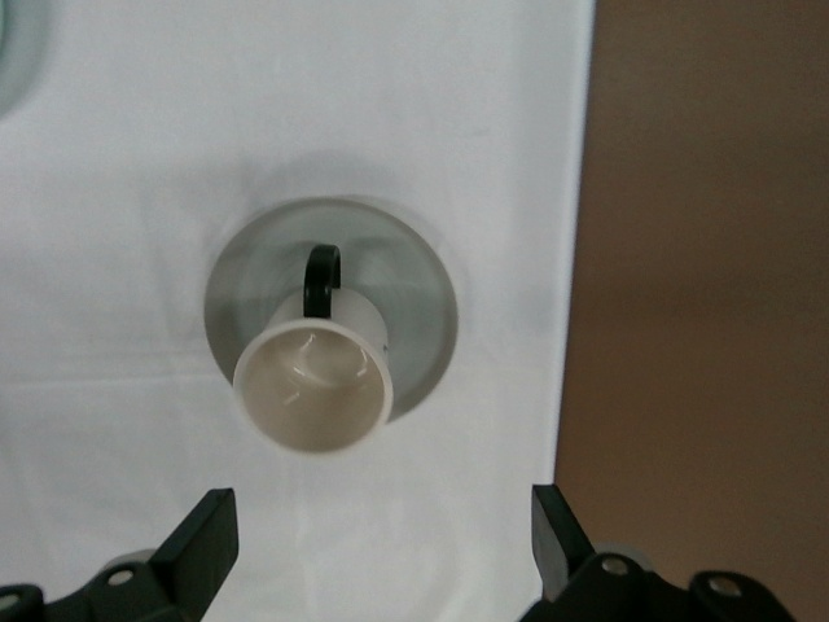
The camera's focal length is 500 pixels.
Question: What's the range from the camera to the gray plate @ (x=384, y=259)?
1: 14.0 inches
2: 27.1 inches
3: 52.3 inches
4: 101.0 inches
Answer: 1: 14.0 inches

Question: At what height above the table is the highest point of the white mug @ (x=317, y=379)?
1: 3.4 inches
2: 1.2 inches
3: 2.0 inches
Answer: 1: 3.4 inches

